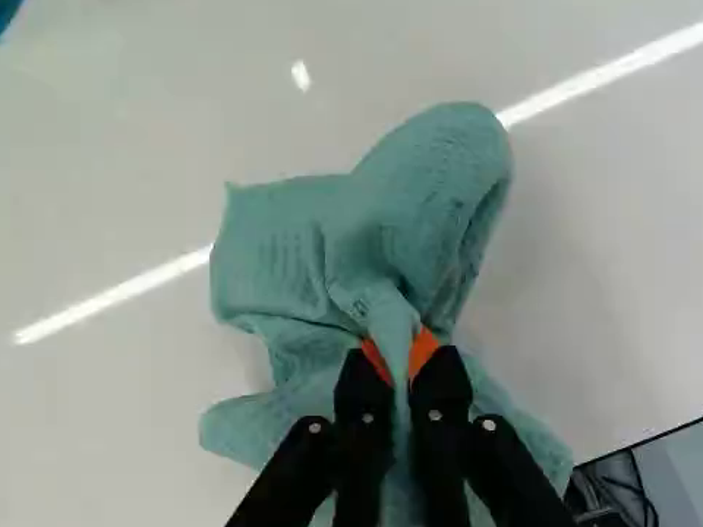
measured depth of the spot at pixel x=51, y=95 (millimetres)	317
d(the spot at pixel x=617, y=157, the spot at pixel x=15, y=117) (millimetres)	458
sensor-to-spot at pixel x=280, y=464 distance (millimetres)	111
